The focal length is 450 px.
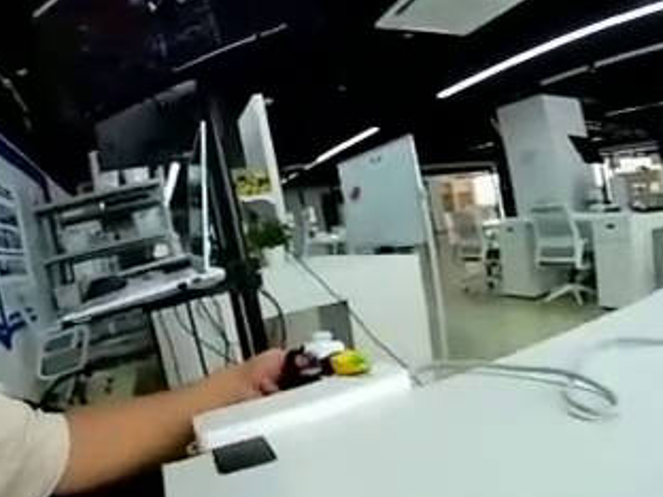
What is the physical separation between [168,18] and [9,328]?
3.006 meters

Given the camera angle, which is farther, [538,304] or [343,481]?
[538,304]

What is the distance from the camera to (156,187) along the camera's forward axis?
188.03 inches

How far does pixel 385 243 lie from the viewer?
2.698 meters

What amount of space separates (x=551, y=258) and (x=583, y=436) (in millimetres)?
3785

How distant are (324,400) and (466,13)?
3585mm

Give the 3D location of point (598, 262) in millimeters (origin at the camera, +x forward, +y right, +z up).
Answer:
(3160, 2151, -14)

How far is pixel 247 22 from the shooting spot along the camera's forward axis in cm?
69.9

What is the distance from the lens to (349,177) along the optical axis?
3053 millimetres

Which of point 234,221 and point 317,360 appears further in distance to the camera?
point 234,221

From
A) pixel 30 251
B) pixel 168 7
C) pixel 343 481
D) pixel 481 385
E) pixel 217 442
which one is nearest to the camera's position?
pixel 343 481

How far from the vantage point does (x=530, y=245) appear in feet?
12.879

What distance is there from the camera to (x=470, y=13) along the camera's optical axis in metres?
3.133

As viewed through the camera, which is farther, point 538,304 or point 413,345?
point 538,304

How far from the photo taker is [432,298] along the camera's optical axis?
2432 millimetres

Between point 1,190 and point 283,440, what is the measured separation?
397.5cm

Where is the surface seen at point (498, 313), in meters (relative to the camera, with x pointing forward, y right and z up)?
(3.752, 1.484, -0.522)

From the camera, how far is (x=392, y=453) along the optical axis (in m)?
0.318

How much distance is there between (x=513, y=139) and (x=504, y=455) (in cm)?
600.9

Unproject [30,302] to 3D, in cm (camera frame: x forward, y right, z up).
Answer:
(335.8, -268.6, -38.8)

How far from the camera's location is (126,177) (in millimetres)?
4618

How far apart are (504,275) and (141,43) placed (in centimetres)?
412.2

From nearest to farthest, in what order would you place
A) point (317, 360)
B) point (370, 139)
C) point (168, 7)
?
point (317, 360)
point (168, 7)
point (370, 139)
